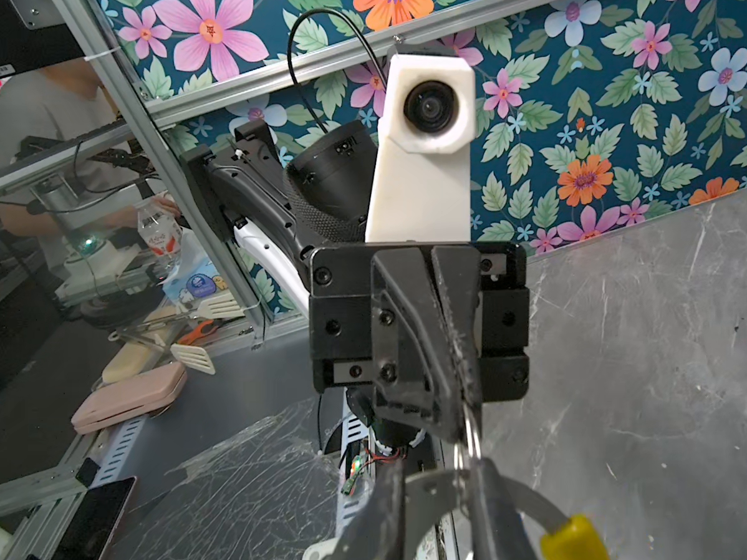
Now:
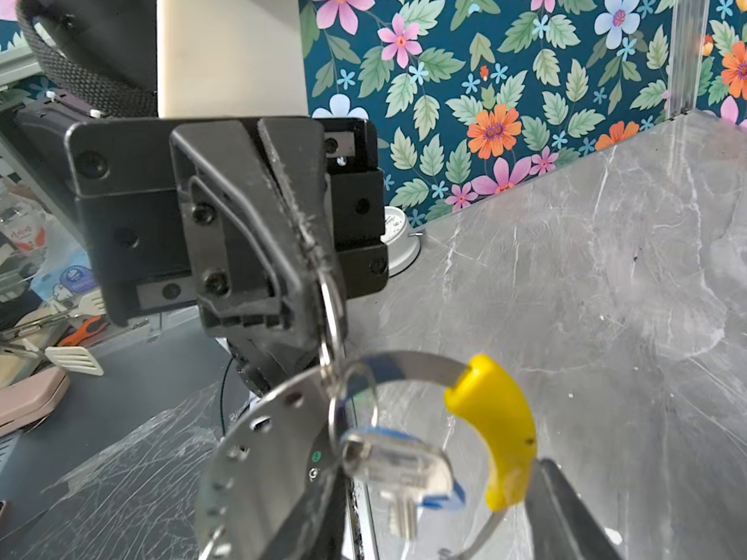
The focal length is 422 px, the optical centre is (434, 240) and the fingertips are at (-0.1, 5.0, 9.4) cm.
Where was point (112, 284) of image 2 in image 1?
[318, 360]
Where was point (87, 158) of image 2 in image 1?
[320, 270]
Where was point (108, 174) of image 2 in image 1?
[331, 282]
